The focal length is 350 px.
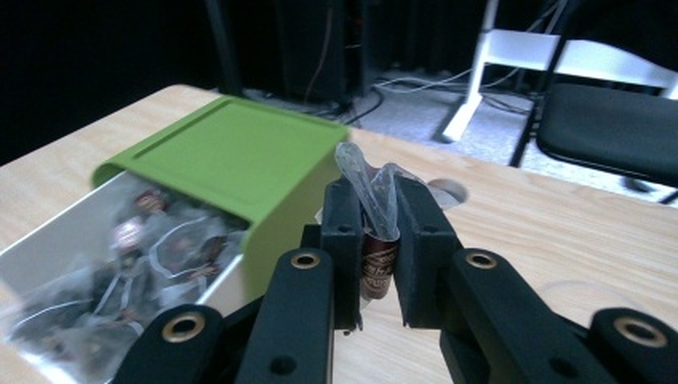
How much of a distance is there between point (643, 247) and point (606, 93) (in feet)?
2.644

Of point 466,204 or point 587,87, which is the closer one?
point 466,204

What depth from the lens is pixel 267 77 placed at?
1669mm

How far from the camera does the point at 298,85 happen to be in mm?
1638

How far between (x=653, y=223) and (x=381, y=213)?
1.360ft

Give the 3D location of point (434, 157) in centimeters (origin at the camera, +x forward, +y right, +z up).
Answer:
(46.1, 12.7, 4.5)

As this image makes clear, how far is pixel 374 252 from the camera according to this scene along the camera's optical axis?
0.294 feet

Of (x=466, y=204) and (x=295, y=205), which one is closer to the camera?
(x=295, y=205)

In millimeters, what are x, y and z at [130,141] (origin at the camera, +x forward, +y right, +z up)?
(514, -310, 74)

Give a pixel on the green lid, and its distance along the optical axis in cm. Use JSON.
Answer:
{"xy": [232, 151], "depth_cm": 26.2}

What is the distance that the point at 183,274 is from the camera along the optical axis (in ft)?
0.668

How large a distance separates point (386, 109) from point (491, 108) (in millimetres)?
534

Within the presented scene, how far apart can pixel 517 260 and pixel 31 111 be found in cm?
115.3

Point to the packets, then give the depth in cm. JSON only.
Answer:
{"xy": [151, 256], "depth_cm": 20.7}

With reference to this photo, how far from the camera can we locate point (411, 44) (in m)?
2.047

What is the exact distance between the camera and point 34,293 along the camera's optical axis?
0.223 metres

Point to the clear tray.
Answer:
[48, 240]

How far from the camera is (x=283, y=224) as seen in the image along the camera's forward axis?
22.3 centimetres

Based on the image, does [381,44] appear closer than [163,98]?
No

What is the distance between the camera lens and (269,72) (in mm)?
1647
